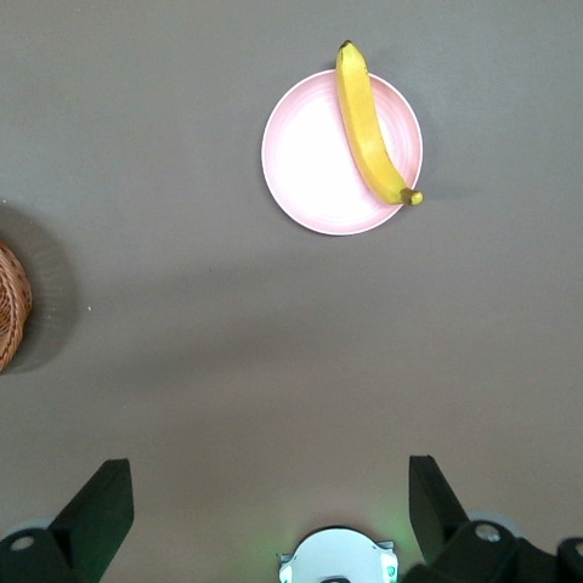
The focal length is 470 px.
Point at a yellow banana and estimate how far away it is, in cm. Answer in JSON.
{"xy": [378, 170], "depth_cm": 55.1}
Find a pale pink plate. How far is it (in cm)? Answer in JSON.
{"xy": [313, 179], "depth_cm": 59.4}
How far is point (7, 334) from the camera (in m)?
0.586
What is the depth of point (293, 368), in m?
0.663
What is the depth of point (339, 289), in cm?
63.4
